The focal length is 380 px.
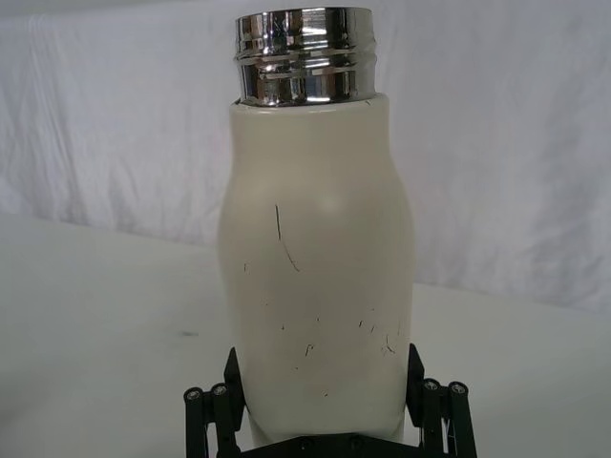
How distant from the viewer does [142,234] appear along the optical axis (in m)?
0.642

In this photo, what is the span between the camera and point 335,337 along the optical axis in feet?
0.409

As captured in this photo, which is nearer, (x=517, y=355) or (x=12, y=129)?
(x=517, y=355)

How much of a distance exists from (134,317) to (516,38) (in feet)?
1.544

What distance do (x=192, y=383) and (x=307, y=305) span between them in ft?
0.762

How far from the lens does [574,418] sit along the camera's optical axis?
0.263 metres

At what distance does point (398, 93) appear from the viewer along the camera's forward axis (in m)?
0.413

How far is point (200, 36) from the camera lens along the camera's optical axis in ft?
1.532

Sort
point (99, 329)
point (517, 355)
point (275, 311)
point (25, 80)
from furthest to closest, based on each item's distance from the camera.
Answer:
point (25, 80), point (99, 329), point (517, 355), point (275, 311)

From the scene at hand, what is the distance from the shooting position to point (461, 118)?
0.402 metres

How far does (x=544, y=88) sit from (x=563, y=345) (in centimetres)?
24.6

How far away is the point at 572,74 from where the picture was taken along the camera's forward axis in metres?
0.356

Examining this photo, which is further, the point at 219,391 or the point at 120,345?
the point at 120,345

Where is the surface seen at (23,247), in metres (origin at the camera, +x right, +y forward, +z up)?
(-0.418, 0.544, -0.018)

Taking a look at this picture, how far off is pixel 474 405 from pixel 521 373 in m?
0.059

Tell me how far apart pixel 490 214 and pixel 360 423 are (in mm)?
362

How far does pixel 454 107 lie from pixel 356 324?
0.350m

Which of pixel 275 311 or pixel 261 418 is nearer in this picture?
pixel 275 311

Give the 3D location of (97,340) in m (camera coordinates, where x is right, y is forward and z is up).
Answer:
(-0.202, 0.356, -0.100)

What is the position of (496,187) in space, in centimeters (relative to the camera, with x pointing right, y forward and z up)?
(20.9, 41.8, 5.3)

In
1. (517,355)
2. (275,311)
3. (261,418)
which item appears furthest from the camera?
(517,355)

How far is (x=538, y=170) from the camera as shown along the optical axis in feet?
1.305

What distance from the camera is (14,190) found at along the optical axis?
0.709 m
